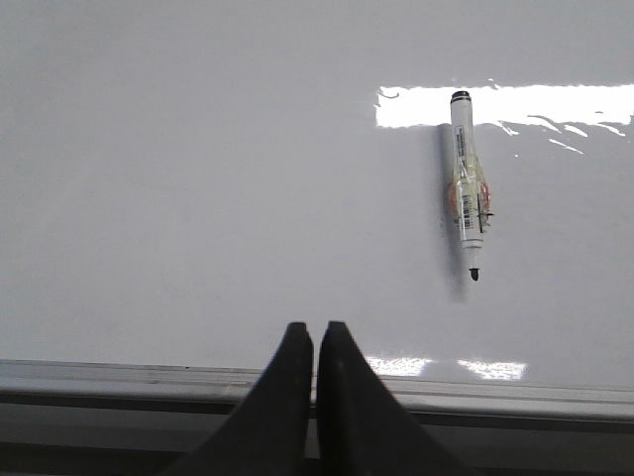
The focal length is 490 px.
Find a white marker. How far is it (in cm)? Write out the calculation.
Location: (470, 197)
Edges: (450, 101), (479, 249)
Apparent span = sqrt((479 - 450)**2 + (249 - 101)**2) = 151 px
Physical span ~ 11.3 cm
Distance = focal length * physical span / apparent span = 490 * 11.3 / 151 = 36.7 cm
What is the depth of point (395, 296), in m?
0.336
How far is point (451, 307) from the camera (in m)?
0.333
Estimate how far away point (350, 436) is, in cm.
7.0
